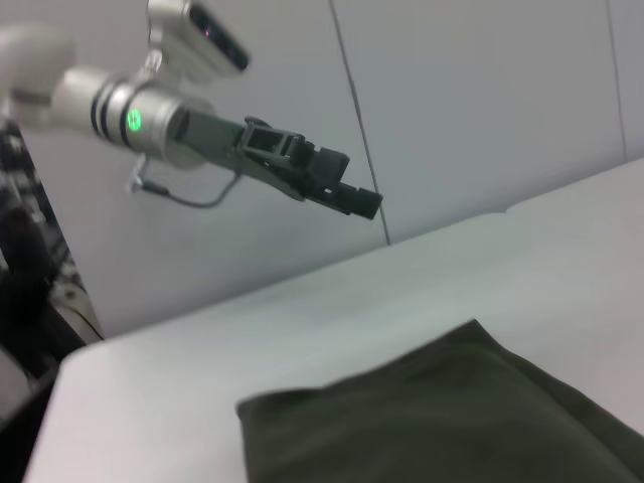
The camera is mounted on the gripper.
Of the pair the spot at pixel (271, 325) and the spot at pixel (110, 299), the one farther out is the spot at pixel (110, 299).
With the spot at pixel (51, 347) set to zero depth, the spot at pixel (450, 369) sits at -1219mm.
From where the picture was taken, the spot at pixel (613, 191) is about 802mm away.
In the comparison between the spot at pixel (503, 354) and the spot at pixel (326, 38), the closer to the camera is the spot at pixel (503, 354).
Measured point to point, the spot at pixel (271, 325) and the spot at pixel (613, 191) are 477mm apart.
